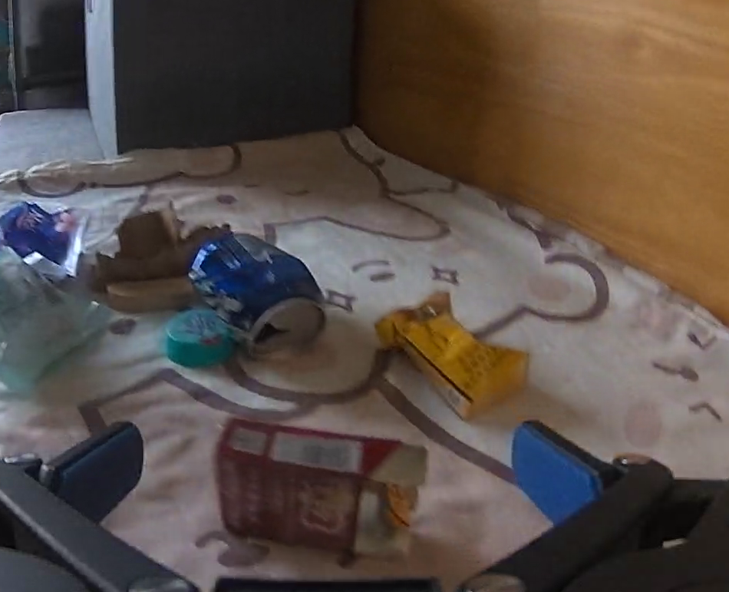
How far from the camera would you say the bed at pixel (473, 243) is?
Approximately 21.9 inches.
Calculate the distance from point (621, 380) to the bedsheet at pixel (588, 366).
Approximately 1.0 inches.
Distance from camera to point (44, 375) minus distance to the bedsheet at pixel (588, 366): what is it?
Approximately -2.2 inches.
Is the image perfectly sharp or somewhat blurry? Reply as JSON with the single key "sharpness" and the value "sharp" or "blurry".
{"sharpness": "blurry"}
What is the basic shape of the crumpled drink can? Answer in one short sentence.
It is roughly cylindrical, with dents.
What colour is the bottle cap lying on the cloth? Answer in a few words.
Teal green
